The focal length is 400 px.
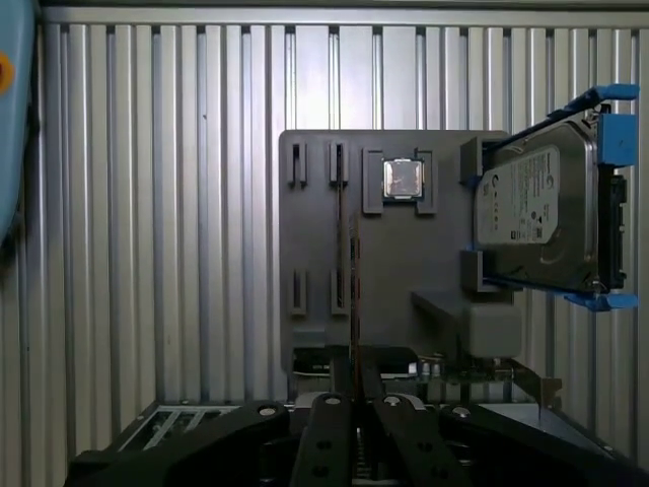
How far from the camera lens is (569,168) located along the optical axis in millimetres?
226

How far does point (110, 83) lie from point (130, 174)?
0.083m

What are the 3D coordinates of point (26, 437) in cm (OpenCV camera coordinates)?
(-26.3, 16.8, 35.0)

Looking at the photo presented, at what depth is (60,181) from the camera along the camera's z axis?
1.141 ft

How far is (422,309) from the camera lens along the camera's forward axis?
1.158ft

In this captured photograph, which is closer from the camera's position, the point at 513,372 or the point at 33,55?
the point at 513,372

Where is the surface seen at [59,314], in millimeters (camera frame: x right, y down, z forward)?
(-234, 58, 349)

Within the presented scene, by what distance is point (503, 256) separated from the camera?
299mm

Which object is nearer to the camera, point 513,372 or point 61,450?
point 513,372

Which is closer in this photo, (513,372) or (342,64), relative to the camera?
(513,372)

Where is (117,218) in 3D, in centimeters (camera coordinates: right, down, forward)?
(-18.2, -2.5, 34.9)

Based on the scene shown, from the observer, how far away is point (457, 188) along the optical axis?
0.352 meters

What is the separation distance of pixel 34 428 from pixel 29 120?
270mm

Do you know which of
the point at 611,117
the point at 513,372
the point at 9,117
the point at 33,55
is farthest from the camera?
the point at 33,55

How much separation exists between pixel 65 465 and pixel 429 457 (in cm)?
39.4

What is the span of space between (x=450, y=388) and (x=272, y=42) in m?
0.350

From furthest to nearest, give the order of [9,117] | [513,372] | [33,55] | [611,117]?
1. [33,55]
2. [9,117]
3. [513,372]
4. [611,117]

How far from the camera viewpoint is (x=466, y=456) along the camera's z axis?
4.21 inches

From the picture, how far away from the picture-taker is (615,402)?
36.7cm

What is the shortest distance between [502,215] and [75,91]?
0.373 m

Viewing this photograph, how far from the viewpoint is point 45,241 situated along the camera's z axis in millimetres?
348

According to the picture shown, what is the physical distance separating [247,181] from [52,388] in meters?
0.251

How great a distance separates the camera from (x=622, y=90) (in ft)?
0.647
